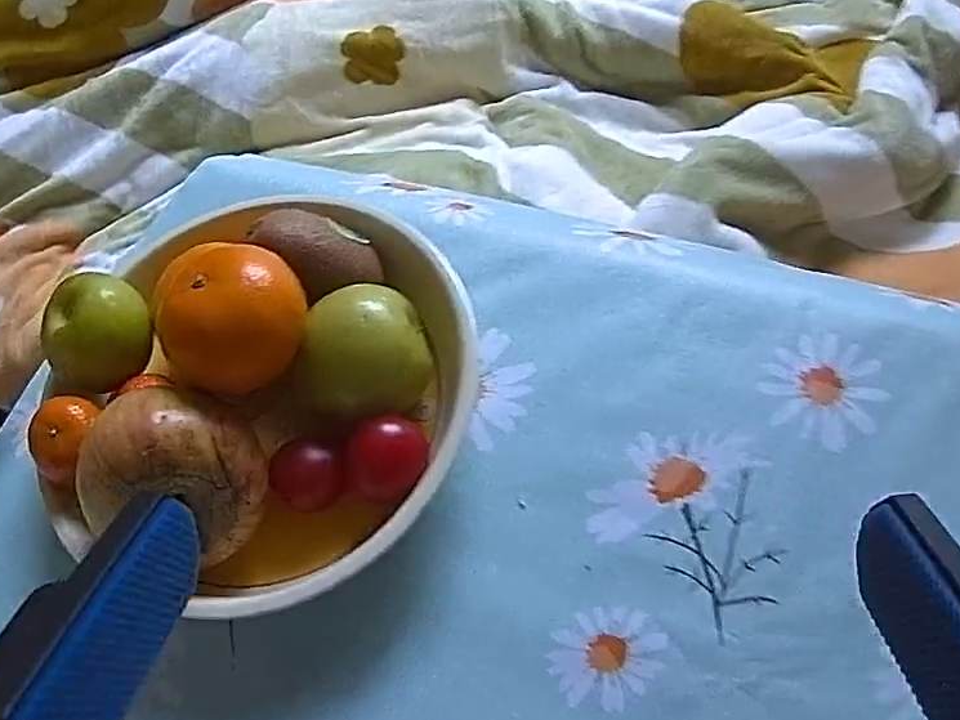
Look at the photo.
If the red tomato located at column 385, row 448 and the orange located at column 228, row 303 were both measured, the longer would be the orange.
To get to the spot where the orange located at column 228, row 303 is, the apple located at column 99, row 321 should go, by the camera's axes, 7.2 centimetres right, 0.9 centimetres up and 3.1 centimetres back.
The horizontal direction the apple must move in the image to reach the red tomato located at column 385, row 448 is right.
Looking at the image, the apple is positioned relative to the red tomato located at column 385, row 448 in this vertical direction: up.
